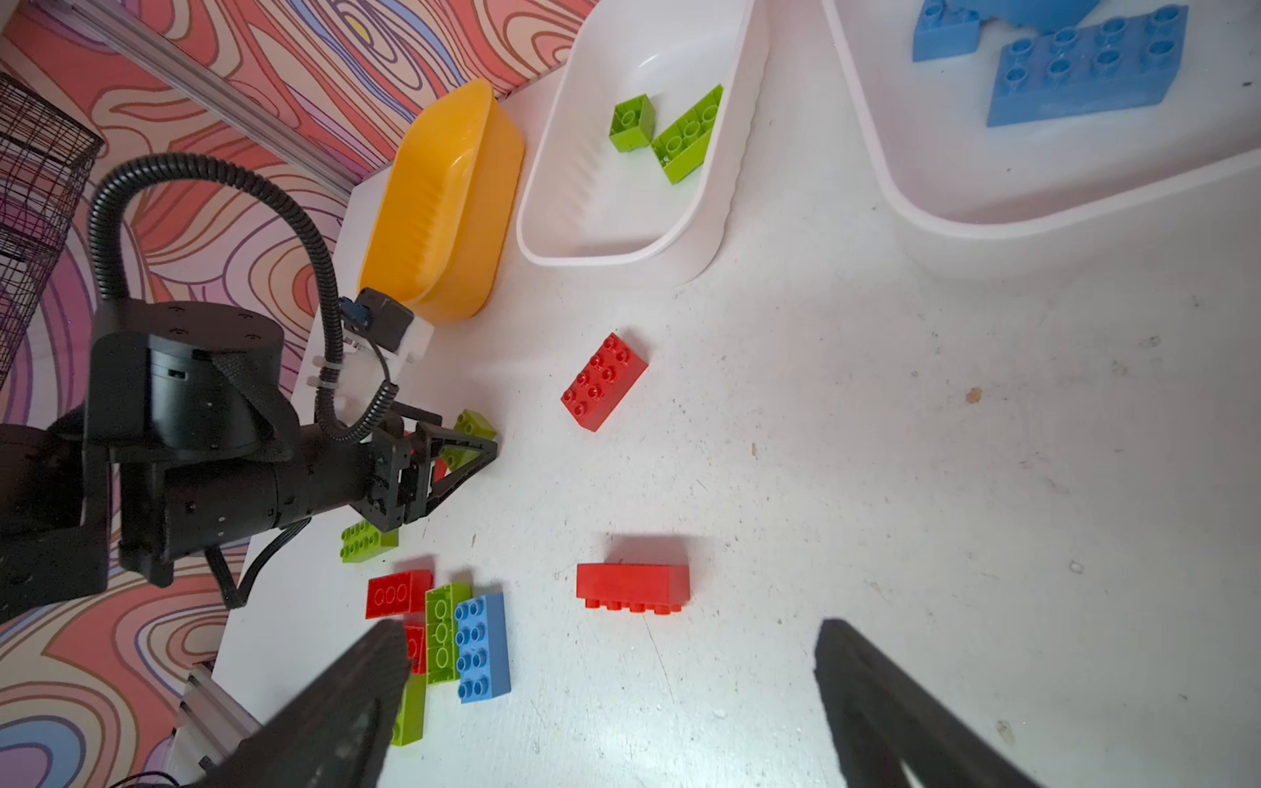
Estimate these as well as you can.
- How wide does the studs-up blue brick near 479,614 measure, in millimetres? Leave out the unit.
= 36
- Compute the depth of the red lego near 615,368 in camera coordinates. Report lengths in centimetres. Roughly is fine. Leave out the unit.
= 32
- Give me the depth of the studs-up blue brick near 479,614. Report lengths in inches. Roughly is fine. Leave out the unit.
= 13
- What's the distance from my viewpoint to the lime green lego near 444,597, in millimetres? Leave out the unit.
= 358
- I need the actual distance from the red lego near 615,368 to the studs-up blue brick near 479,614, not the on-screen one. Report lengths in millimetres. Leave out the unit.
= 198
